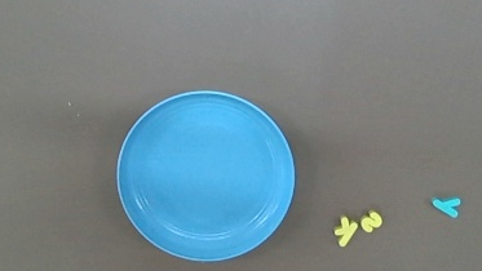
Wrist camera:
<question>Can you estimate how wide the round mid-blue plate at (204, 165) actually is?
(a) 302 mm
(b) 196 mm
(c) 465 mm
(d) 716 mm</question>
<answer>b</answer>
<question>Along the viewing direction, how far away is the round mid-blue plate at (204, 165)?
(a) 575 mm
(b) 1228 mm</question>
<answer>a</answer>
